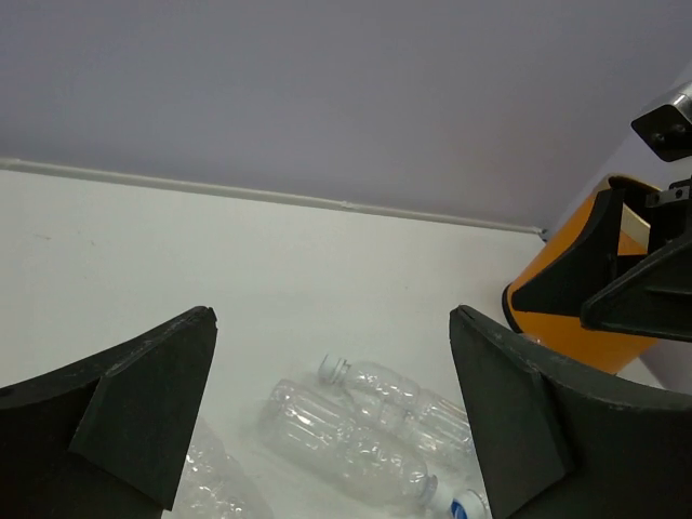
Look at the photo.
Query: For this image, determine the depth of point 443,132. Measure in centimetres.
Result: 78.3cm
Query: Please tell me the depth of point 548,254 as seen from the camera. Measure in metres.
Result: 0.686m
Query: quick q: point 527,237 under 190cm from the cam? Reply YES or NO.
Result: YES
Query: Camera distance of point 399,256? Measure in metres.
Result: 0.749m
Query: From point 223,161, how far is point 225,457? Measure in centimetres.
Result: 48.4cm
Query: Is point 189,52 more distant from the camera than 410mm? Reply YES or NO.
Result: YES
